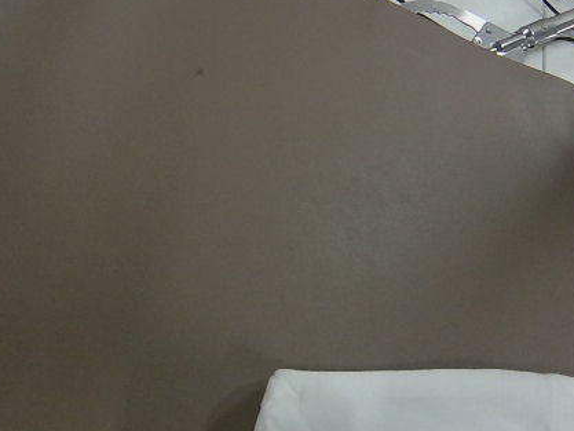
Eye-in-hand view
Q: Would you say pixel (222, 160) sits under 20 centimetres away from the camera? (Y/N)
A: N
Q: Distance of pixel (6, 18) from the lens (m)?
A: roughly 0.280 metres
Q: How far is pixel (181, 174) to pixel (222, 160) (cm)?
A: roughly 2.2 centimetres
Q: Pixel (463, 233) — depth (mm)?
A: roughly 329 millimetres
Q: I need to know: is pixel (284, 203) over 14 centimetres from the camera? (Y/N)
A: Y
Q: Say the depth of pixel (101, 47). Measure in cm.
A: roughly 29.3 centimetres
